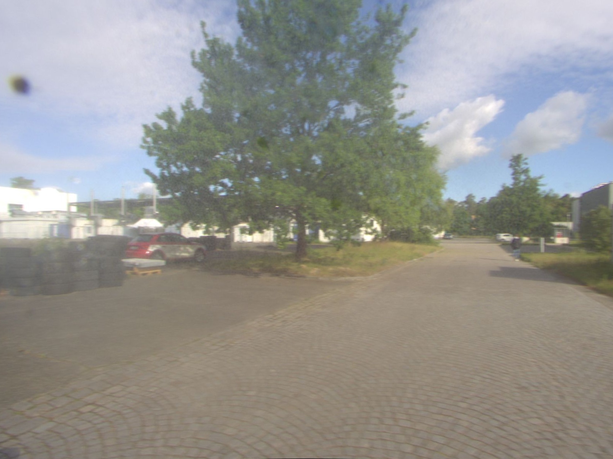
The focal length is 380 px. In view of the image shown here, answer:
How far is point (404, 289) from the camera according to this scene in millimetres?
10592

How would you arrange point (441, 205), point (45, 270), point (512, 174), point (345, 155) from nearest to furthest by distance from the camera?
point (45, 270), point (345, 155), point (441, 205), point (512, 174)

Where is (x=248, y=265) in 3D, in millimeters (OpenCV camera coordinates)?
(-2337, 1373, 15016)

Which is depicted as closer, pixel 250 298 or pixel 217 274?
pixel 250 298

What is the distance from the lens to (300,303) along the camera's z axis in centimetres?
849

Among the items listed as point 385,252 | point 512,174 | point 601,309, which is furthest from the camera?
point 512,174

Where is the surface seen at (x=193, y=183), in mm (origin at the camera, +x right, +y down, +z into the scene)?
(-3711, -1475, 12394)

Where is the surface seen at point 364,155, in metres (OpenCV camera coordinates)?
(2.07, -2.53, 13.41)

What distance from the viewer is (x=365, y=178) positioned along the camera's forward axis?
14.1m

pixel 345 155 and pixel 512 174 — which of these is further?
pixel 512 174

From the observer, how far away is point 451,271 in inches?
618

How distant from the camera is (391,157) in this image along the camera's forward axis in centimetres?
1327

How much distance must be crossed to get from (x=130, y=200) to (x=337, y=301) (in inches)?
2788

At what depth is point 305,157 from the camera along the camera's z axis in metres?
14.2

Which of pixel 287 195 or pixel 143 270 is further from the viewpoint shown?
pixel 143 270

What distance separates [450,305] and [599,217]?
22.5 meters

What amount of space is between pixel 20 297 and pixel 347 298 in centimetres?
749

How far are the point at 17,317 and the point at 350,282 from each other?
8.79 metres

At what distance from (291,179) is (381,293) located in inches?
254

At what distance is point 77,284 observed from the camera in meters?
9.66

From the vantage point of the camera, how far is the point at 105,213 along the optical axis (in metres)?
73.2

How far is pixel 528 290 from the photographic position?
33.6ft

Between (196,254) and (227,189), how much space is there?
13.3 ft
